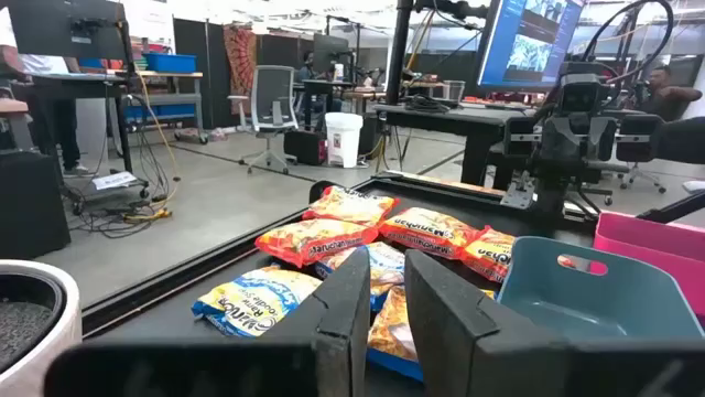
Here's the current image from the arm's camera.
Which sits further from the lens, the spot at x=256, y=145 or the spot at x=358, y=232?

The spot at x=256, y=145.

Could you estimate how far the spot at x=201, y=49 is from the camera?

15.7 feet.

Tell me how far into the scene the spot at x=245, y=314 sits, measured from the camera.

1.1 feet.

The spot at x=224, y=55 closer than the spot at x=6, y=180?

Nope.

